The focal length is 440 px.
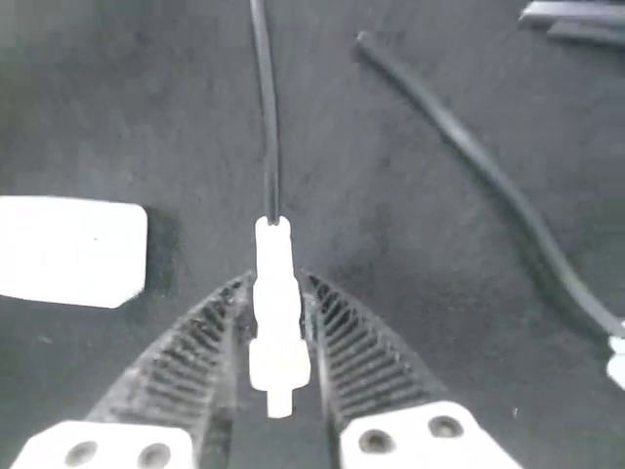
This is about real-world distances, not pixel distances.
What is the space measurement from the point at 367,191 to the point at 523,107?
0.192 ft

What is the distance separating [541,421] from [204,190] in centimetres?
14.7

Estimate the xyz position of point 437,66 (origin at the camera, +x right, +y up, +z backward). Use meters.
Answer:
(0.043, 0.053, -0.147)

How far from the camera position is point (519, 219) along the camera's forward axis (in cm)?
15.4

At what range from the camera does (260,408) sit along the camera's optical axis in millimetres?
162

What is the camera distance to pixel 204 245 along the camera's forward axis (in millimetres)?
155

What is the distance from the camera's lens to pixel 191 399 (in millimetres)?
83

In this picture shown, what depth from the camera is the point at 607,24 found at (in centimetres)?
14.4

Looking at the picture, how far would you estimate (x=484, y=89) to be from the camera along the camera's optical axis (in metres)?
0.148

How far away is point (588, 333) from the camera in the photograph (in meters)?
0.158

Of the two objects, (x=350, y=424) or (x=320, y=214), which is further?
(x=320, y=214)

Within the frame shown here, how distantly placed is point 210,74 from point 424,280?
10.1cm

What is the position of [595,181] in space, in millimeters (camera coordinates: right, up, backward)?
(98, 16, -151)

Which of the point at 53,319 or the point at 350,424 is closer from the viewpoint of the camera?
the point at 350,424

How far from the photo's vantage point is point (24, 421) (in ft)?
0.537

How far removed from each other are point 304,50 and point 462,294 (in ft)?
0.327
